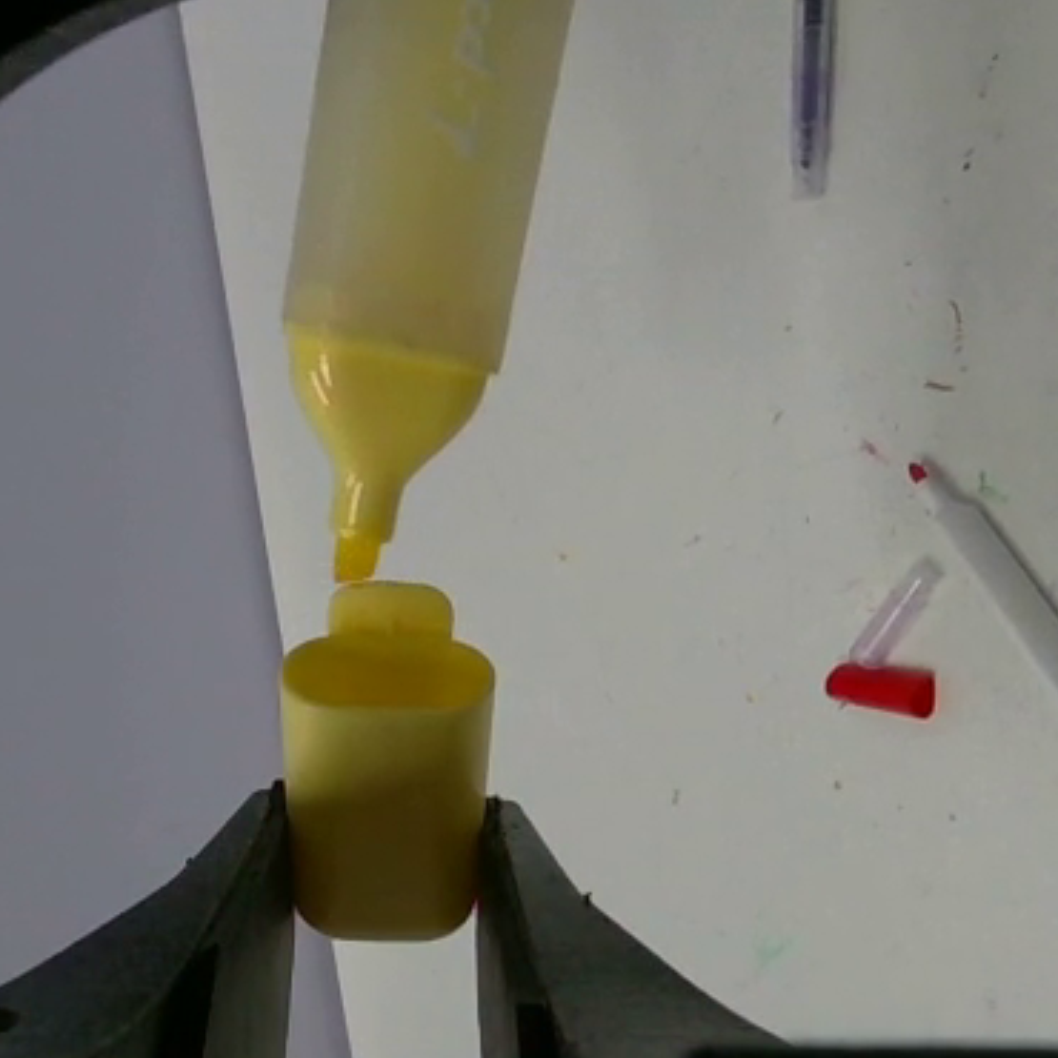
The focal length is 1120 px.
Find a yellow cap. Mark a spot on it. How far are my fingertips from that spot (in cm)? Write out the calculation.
Where the fingertips would meet: at (394, 824), depth ≈ 14.9 cm
Yellow cap: at (390, 699), depth ≈ 12.2 cm
Forward = object depth − fingertip depth = 12.2 − 14.9 = -2.7 cm
Right of the fingertips ≈ 0.1 cm
Down from the fingertips ≈ -1.7 cm
Straight-line distance = √(forward² + right² + down²) = √((-2.7)² + 0.1² + (-1.7)²) = 3.2 cm
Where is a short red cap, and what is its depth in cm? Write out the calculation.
Pixel: (896, 690)
Opposite edges: (828, 683), (933, 696)
Size in pixels = √((933 − 828)² + (696 − 683)²) = 106 px
Actual size ≈ 3.1 cm
Depth = focal length × actual size ÷ size in pixels = 1120 × 3.1 ÷ 106 = 32.8 cm
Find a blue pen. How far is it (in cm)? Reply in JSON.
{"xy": [816, 104], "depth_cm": 32.1}
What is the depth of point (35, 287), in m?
0.657
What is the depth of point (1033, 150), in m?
0.272
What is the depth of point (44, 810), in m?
0.633
